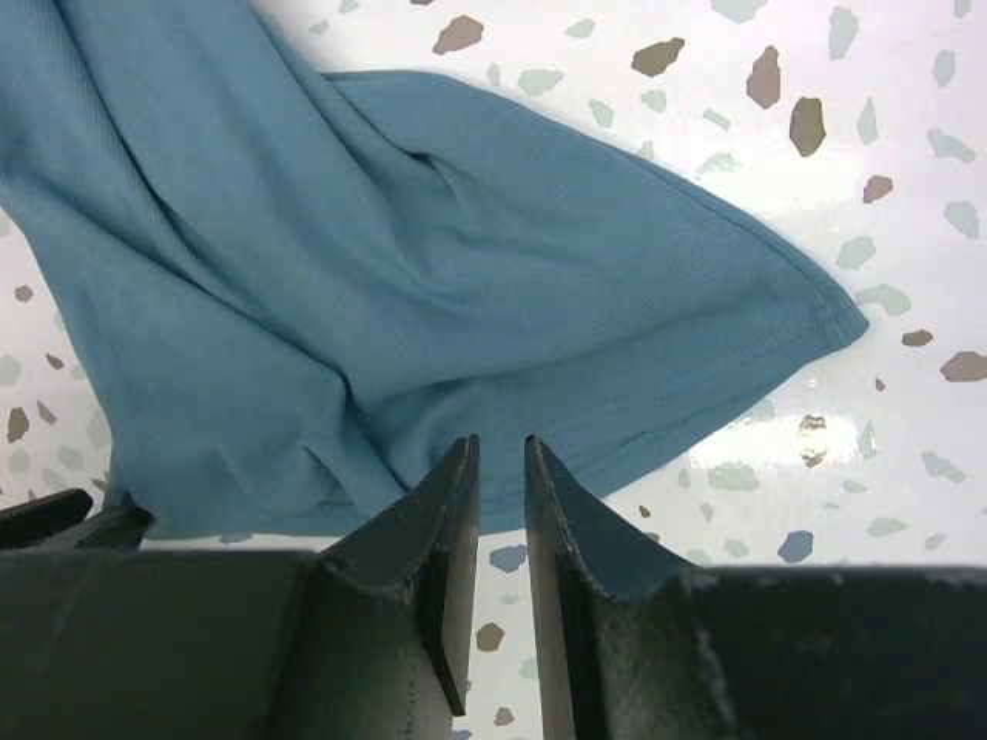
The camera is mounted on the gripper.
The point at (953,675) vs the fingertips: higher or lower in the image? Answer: lower
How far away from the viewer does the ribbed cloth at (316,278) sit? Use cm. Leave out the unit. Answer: 22.4
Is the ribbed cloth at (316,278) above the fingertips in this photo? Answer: yes
